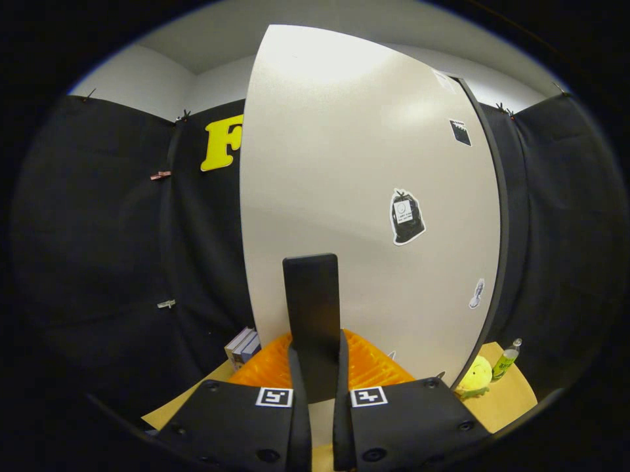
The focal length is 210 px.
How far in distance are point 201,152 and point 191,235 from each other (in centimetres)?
42.0

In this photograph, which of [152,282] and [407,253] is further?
[152,282]

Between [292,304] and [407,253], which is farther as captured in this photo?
[407,253]

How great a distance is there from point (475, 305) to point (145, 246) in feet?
3.537

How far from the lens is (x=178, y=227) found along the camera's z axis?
0.827 metres

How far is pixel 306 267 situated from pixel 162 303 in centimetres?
102.4

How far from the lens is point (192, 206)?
81.0 centimetres

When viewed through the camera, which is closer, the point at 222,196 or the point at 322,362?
the point at 322,362

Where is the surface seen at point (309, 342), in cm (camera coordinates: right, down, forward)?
(-0.4, 7.2, 11.3)

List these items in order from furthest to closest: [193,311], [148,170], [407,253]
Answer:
[193,311]
[148,170]
[407,253]

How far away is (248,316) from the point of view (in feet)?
2.693

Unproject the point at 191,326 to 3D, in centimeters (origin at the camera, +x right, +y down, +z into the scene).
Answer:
(-62.0, 50.2, 84.9)

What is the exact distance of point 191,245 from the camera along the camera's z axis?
0.826 metres

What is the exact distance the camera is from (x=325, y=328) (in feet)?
0.379

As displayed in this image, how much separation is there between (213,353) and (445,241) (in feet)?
3.763

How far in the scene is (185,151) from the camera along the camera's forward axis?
0.792m

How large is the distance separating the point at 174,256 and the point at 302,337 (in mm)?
970

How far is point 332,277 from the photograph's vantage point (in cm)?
11.5

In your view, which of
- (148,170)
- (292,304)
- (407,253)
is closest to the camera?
(292,304)

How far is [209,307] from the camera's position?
83.7cm

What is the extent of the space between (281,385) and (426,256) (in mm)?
158

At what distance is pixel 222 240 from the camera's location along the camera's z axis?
0.808 meters

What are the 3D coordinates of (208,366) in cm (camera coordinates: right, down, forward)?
(-58.5, 79.2, 83.9)
